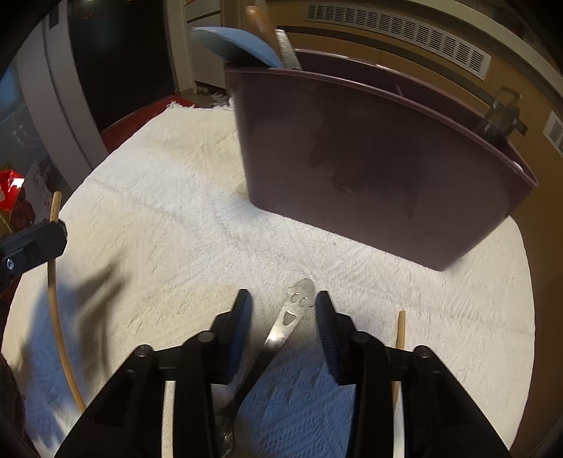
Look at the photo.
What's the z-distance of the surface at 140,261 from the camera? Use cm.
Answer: 13.7 cm
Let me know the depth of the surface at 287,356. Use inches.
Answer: 4.3 in
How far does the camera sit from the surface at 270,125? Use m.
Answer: 0.101 m
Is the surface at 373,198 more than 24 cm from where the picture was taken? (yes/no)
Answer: no
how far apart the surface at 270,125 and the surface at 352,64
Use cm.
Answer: 8.7 cm
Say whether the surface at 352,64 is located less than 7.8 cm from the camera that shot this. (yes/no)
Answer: no
